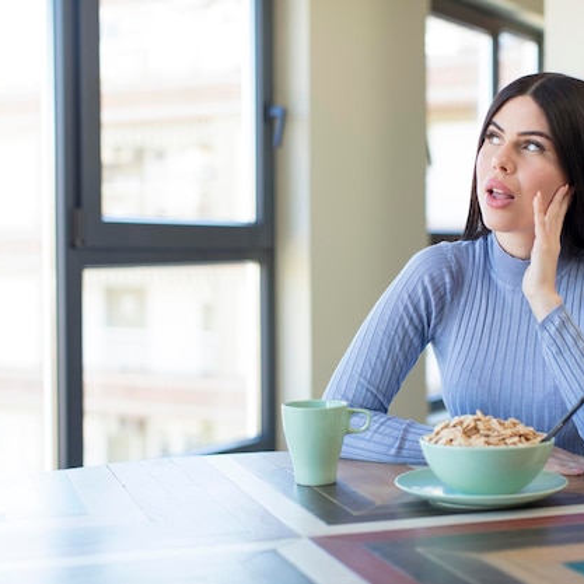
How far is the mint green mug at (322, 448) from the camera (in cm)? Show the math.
Edges: (281, 422), (371, 422)
Physical size ~ 10.8 cm
Apparent size = 371 - 281 = 90 px
Focal length ~ 1140 px
Depth = focal length * physical size / apparent size = 1140 * 10.8 / 90 = 136.8 cm
